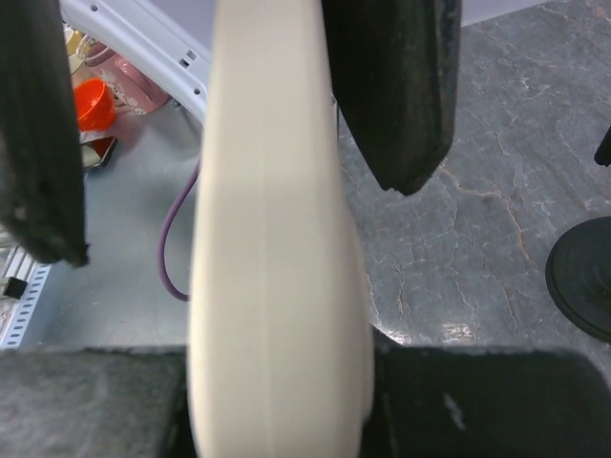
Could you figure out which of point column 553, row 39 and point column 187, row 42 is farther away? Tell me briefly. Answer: Looks like point column 553, row 39.
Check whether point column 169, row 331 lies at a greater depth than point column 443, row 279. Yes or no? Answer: yes
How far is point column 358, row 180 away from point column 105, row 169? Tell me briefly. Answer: ~47.7cm
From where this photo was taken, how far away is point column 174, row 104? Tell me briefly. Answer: Depth: 68.4cm.
